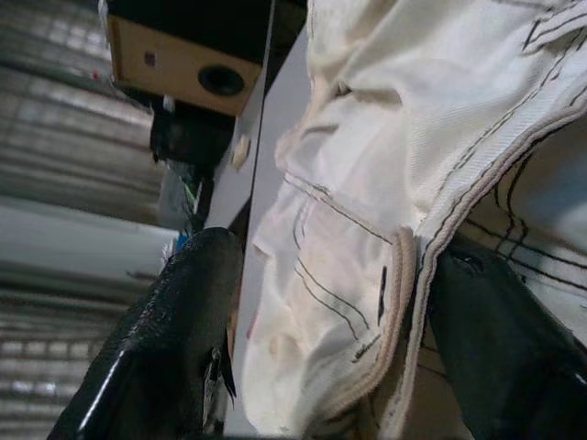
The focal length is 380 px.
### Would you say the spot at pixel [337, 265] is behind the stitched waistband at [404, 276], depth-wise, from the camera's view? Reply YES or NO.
YES

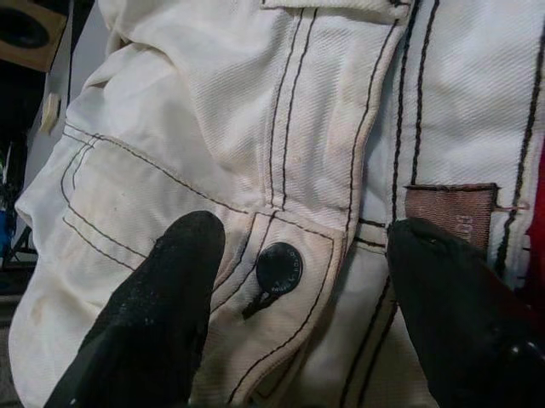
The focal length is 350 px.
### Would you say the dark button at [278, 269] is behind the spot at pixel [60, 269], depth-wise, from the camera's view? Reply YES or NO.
NO

